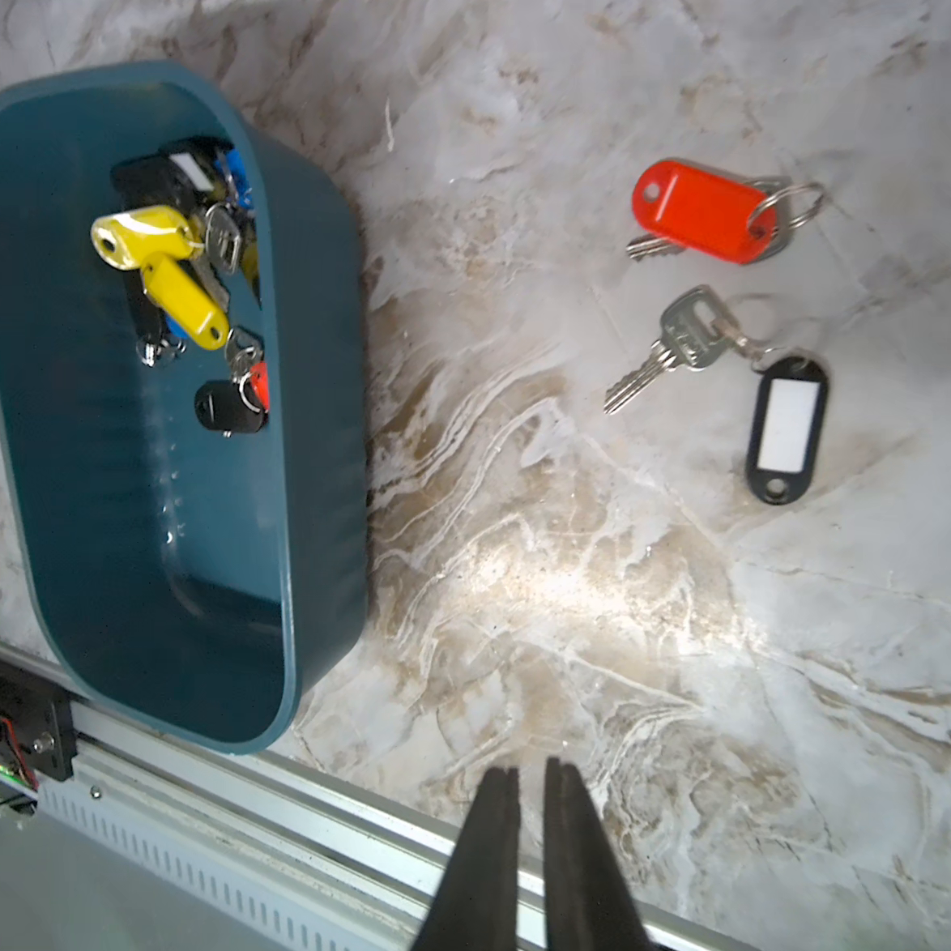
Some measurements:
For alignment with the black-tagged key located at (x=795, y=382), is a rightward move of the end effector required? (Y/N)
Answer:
Y.
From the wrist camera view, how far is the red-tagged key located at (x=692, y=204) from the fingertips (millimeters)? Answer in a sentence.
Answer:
The red-tagged key located at (x=692, y=204) lies roughly 173 millimeters from the fingertips.
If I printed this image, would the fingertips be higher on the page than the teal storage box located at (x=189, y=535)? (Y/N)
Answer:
N.
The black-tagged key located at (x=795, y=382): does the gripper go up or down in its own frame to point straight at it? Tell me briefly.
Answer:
Go up.
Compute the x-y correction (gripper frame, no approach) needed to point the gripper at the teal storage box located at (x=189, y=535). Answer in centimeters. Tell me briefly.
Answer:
Go 19 centimeters left and 7 centimeters down.
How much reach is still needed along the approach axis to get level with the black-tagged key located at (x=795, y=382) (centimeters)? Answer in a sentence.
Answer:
Moving straight along its axis, the tool tip reaches the level of the black-tagged key located at (x=795, y=382) after 12 centimeters.
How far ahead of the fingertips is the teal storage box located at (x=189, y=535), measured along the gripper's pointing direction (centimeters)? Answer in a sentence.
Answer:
Ignoring sideways offset, the teal storage box located at (x=189, y=535) is ahead of the fingertips along the gripper's pointing direction by 20 centimeters.
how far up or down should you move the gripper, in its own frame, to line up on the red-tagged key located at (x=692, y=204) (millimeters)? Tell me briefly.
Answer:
Go 84 millimeters up.
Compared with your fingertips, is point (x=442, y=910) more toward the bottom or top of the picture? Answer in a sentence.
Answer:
Point (x=442, y=910) is nearer the bottom of the picture than the fingertips.
